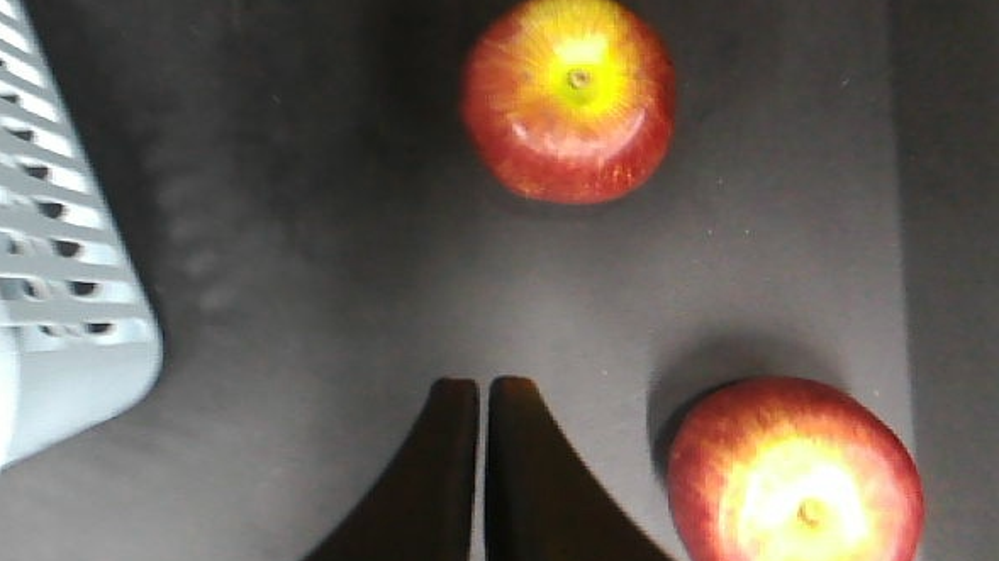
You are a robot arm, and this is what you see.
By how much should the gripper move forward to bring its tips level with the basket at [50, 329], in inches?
5.5 in
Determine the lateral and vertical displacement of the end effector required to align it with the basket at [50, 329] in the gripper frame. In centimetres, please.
left by 14.1 cm, down by 5.6 cm
